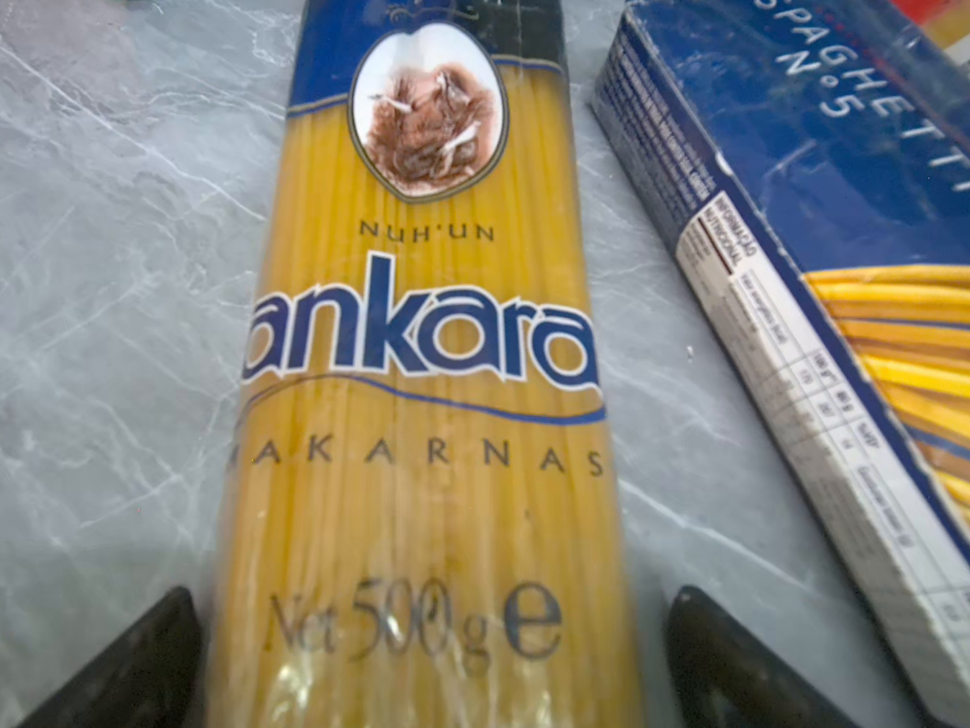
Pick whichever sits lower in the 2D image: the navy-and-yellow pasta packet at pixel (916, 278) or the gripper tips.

The gripper tips are lower in the 2D image.

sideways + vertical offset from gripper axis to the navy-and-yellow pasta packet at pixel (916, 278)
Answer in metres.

In the gripper frame, pointing the fingers straight at the navy-and-yellow pasta packet at pixel (916, 278) calls for a shift of 0.088 m right and 0.058 m up.

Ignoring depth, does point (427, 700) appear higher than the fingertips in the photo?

No.

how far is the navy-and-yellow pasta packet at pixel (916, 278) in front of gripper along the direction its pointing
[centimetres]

The gripper's remaining advance to be level with the navy-and-yellow pasta packet at pixel (916, 278) is 2.0 cm.

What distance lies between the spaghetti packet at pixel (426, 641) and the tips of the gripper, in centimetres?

Straight-line range from the fingertips to the spaghetti packet at pixel (426, 641): 2.6 cm.

